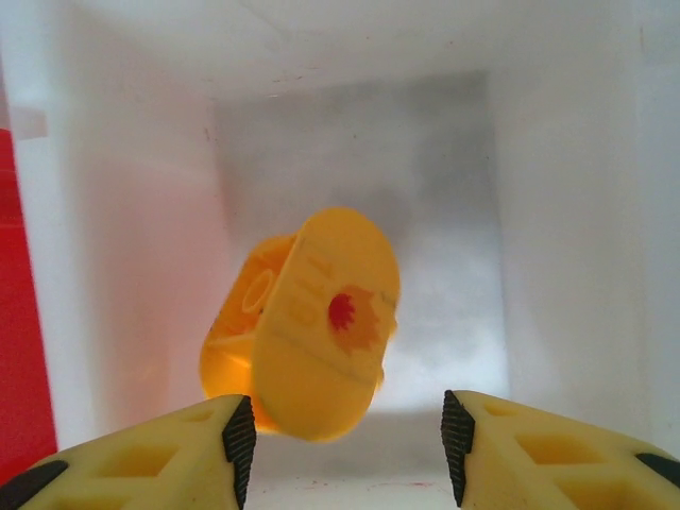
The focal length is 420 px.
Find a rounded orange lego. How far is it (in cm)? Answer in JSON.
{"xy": [303, 330], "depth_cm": 9.6}
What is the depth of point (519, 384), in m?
0.147
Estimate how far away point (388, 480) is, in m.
0.157
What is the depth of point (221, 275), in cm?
14.7
